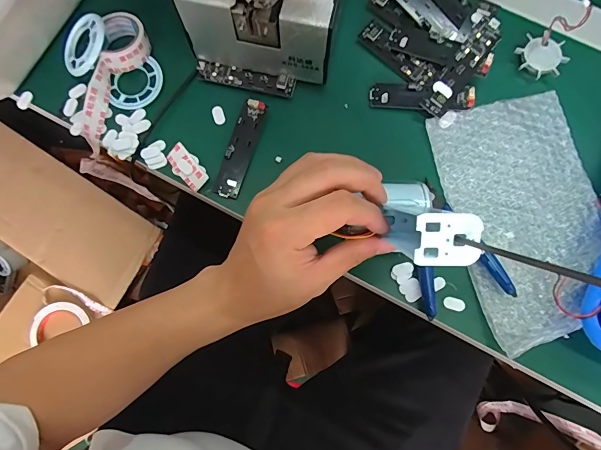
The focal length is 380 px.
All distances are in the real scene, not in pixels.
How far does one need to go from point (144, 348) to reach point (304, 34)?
0.278 metres

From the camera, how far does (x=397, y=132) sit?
0.361 metres

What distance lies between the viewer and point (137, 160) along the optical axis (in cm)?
35.9

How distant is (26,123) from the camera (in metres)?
0.678

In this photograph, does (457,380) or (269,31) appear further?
(457,380)

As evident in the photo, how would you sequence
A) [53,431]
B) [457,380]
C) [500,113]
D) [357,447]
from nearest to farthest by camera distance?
[53,431], [500,113], [357,447], [457,380]

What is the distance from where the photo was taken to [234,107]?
363 millimetres

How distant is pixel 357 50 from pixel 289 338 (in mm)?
652

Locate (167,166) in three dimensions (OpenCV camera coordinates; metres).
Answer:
(-0.123, -0.052, 0.353)

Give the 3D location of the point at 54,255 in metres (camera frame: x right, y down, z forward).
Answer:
(-0.431, 0.055, 0.653)

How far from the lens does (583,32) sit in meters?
0.370

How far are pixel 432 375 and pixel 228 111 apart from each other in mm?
398

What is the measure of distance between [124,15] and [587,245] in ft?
1.509

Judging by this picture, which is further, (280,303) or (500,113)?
(500,113)

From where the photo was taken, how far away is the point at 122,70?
36.7cm

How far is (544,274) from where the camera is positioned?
326 millimetres

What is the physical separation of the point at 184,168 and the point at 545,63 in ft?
1.121

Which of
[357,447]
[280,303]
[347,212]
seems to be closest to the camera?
[347,212]

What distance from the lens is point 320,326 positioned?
0.871 m

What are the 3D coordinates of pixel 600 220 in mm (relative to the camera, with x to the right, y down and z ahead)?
(254, -3, 333)

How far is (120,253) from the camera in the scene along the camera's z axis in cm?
64.8

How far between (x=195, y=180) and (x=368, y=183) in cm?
16.3

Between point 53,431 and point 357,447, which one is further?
point 357,447
